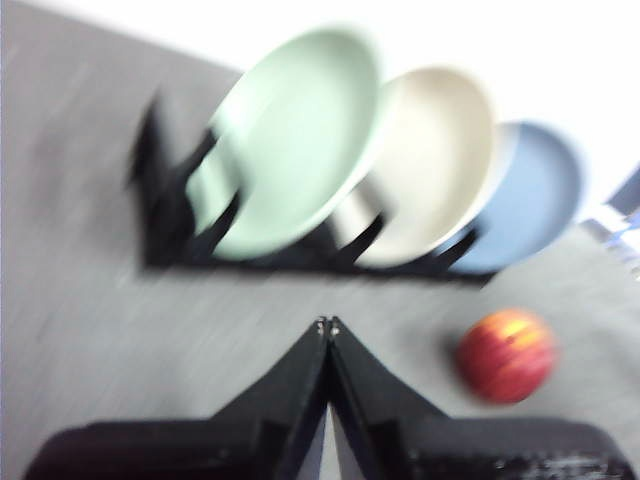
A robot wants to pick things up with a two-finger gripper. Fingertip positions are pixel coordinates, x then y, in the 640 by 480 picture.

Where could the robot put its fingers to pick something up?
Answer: [[473, 314], [543, 399]]

